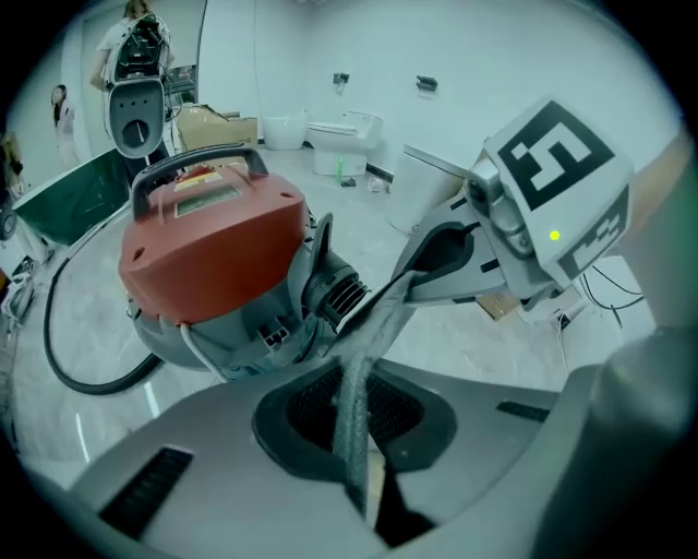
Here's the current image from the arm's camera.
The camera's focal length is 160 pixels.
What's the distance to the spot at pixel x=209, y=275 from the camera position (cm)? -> 9.2cm
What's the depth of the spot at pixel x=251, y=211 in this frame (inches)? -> 4.1in
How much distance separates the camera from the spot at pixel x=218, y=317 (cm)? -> 11.2cm
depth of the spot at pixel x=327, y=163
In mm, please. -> 1339mm
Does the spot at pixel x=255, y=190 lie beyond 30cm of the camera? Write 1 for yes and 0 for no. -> 0
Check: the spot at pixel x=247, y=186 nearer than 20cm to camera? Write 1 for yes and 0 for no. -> 1
